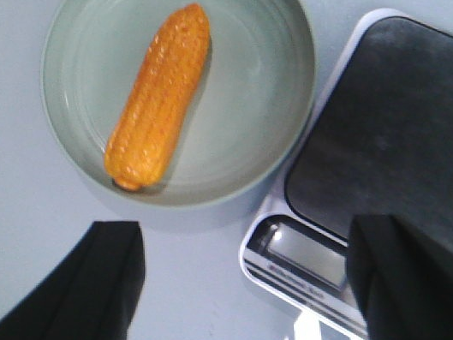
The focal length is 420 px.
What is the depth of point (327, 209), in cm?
26.5
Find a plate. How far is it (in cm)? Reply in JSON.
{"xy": [255, 85], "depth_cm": 30.3}
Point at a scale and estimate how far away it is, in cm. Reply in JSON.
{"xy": [409, 127], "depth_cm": 25.9}
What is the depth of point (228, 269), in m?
0.309
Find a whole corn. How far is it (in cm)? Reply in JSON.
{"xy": [159, 97], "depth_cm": 27.8}
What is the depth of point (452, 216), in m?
0.254
